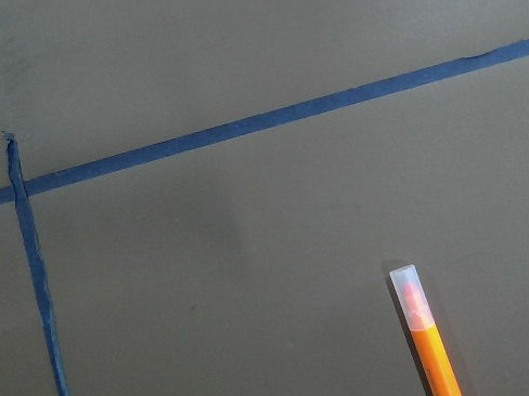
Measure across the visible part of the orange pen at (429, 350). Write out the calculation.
True span ≈ 1.6 cm
Edge pixels: (418, 354), (442, 346)
Span in the image = √((442 - 418)² + (354 - 346)²) = 25 px
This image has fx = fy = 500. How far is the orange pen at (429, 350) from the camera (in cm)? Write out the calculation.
Depth = focal length × true span / span in the image = 500 × 1.6 / 25 = 32.0 cm
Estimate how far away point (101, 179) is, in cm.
32.0
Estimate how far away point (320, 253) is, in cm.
31.2
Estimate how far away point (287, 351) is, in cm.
30.8
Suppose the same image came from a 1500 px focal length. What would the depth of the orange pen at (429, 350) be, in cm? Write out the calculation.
Depth = focal length × true span / span in the image = 1500 × 1.6 / 25 = 96.0 cm
